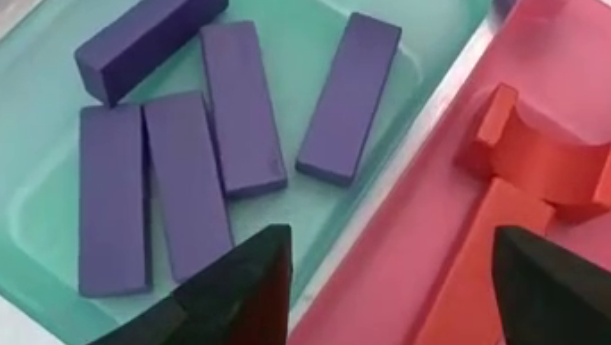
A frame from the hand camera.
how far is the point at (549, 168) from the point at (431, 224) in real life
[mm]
55 mm

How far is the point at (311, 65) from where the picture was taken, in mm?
About 266 mm from the camera.

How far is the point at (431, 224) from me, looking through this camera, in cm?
Roughly 24.4 cm from the viewpoint.

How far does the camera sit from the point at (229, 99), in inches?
I'd say 9.4 in.

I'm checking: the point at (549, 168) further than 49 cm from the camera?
No.

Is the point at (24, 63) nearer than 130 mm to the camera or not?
No.

